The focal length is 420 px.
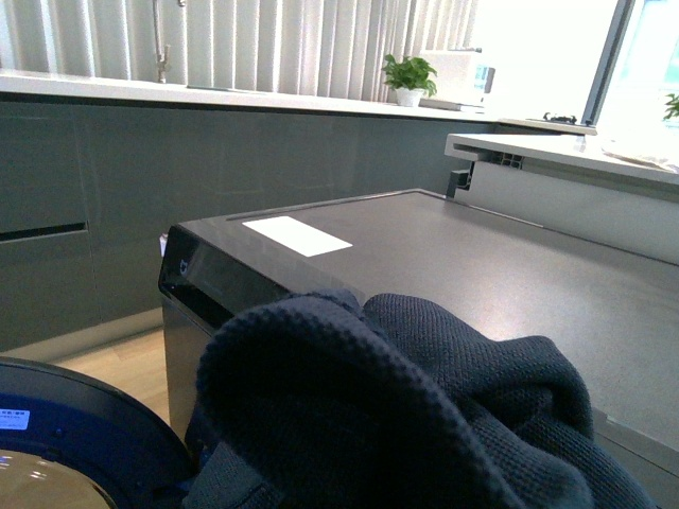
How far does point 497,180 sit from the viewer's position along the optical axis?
794 millimetres

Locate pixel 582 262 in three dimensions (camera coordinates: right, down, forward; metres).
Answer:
(0.337, 0.004, 0.583)

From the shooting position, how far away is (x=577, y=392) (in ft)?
0.25

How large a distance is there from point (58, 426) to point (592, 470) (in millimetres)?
565

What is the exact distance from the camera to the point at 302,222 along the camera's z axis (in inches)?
22.68

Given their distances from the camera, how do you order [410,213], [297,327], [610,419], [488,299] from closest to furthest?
[297,327], [610,419], [488,299], [410,213]

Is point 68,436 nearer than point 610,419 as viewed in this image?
No

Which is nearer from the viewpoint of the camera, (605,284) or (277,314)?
(277,314)

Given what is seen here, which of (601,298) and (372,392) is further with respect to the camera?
(601,298)

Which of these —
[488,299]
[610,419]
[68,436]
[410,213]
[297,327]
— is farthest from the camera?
[410,213]

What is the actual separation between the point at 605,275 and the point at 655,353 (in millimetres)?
203

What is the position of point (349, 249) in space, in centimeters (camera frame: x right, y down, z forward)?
(1.1, -1.2, 50.8)

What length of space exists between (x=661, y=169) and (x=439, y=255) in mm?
377

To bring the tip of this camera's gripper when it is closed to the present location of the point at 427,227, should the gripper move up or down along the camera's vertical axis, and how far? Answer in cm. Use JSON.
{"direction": "up", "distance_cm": 7.2}

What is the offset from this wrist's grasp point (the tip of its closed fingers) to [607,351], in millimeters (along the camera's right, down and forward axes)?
(223, 57, 261)

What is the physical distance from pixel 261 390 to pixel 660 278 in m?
0.66

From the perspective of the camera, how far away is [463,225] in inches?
27.10

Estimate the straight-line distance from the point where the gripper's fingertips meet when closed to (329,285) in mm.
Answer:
303

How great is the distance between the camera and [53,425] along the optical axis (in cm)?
47.4

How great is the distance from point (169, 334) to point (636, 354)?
1.644 feet

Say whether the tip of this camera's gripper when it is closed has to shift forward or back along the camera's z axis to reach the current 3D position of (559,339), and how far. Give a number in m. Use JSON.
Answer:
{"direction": "forward", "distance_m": 0.271}

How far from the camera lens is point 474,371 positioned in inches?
2.84

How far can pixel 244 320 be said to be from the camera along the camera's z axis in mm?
67

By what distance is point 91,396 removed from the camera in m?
0.51

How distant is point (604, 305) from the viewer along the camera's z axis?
45.2 cm

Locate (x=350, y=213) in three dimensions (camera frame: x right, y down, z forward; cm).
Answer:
(1.6, -7.1, 65.4)
